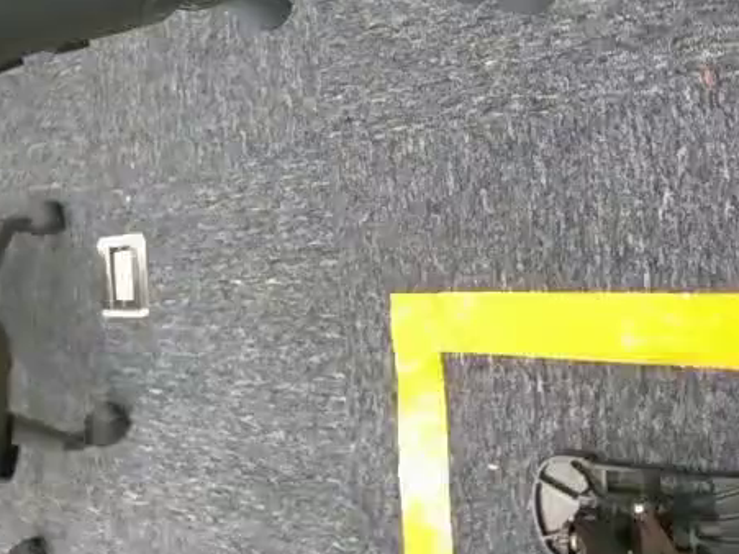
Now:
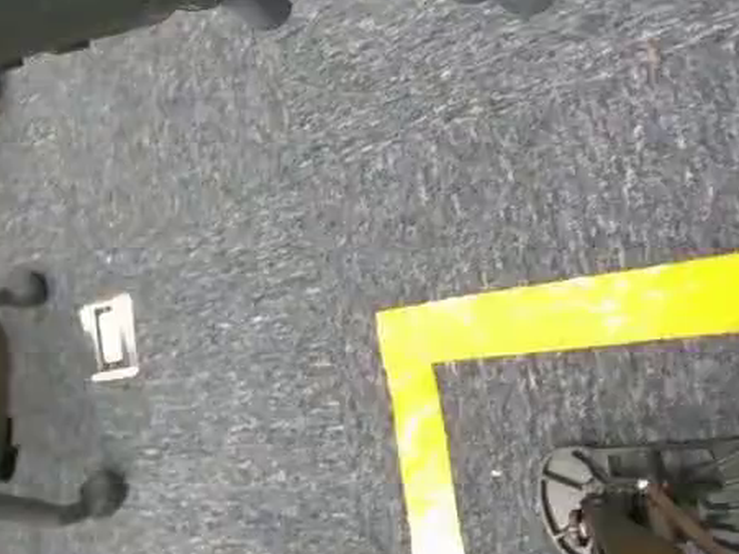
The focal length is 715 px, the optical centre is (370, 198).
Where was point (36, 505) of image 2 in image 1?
[43, 430]
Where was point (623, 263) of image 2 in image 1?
[647, 284]
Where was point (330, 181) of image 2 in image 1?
[358, 155]
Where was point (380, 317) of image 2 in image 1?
[394, 298]
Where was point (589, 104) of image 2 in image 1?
[635, 118]
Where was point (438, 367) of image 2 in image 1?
[446, 357]
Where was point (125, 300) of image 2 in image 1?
[140, 242]
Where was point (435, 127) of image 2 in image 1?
[471, 117]
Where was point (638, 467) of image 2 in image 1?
[634, 485]
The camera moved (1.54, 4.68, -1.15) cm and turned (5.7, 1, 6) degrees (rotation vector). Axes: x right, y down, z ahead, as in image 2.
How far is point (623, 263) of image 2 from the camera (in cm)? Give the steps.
Match in image 1: (647, 284)
Lens distortion: small
Without the rotation = (647, 284) rotated by (-5.7, -1, -6) degrees = (648, 327)
Shift in y = 327 - 263 = 64 px
Pixels from centre = 327 - 198 = 129 px
Depth = (focal length * move down - pixels from centre * move ahead) / shift = (715 * 4.68 - 129 * (-1.15)) / 64 = (3346.2 - (-148.35)) / 64 = 3494.55 / 64 = 54.6 cm
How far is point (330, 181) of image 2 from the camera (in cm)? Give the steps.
Match in image 1: (358, 155)
Lens distortion: small
Without the rotation = (358, 155) rotated by (-5.7, -1, -6) degrees = (345, 228)
Shift in y = 228 - 181 = 47 px
Pixels from centre = 228 - 198 = 30 px
Depth = (focal length * move down - pixels from centre * move ahead) / shift = (715 * 4.68 - 30 * (-1.15)) / 47 = (3346.2 - (-34.5)) / 47 = 3380.7 / 47 = 71.9 cm
